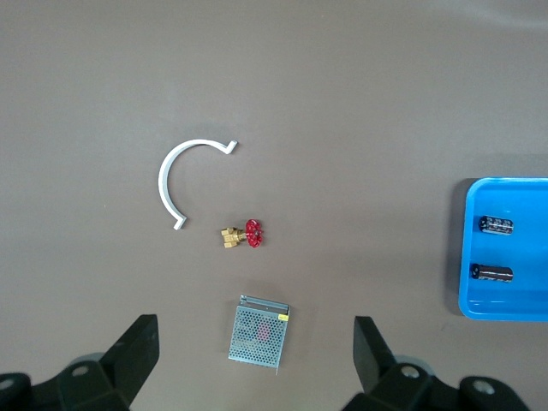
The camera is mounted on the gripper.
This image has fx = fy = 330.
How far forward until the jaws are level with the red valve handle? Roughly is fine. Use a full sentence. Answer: For the fingertips to be even with the red valve handle, the arm must advance 0.44 metres.
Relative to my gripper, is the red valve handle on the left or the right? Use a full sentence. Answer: With the gripper as reference, the red valve handle sits to the left.
